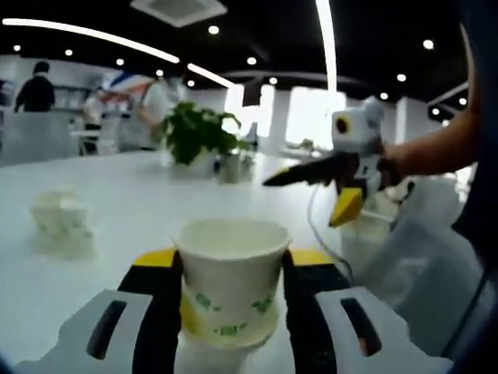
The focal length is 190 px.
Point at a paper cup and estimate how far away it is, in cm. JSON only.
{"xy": [232, 306], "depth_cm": 8.6}
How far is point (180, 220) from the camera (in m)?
0.41
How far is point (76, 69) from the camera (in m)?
3.24
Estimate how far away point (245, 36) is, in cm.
300.6
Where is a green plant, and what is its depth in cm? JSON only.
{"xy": [192, 129], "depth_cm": 68.2}
